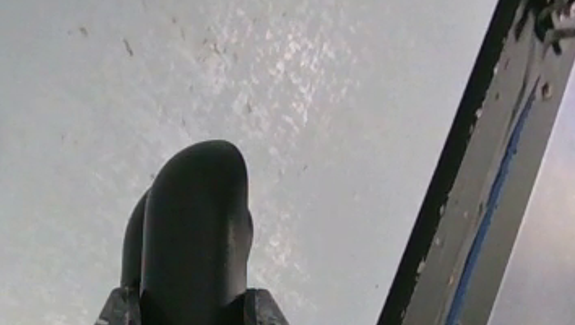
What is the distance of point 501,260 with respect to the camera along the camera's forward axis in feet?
1.634

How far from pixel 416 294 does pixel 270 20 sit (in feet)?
0.657

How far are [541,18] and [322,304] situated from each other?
10.80 inches

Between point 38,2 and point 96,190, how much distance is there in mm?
58

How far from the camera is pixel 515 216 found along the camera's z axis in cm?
50.9

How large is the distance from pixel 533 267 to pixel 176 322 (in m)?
0.490

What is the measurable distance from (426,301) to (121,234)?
0.243m

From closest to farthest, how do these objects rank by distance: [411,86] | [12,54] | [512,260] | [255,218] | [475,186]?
[12,54] < [255,218] < [411,86] < [475,186] < [512,260]

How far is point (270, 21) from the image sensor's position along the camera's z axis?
27.1 centimetres

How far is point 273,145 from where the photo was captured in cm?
28.1

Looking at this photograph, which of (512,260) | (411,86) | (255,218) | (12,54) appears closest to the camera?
(12,54)

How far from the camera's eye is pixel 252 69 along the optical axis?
0.266 m

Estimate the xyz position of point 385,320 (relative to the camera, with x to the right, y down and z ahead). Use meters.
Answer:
(0.052, 0.086, 0.382)

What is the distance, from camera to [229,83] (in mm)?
255

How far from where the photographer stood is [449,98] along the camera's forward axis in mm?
408

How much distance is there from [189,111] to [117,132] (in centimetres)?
3.2

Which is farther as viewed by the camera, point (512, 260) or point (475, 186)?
point (512, 260)

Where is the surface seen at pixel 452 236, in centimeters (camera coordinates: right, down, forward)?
(9.8, 4.5, 43.4)

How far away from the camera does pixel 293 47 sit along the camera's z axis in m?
0.285

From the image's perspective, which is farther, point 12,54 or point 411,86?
point 411,86

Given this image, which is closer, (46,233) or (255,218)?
(46,233)

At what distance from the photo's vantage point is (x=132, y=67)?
0.712 ft

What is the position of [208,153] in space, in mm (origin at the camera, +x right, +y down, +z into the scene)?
(-17, -2, 150)
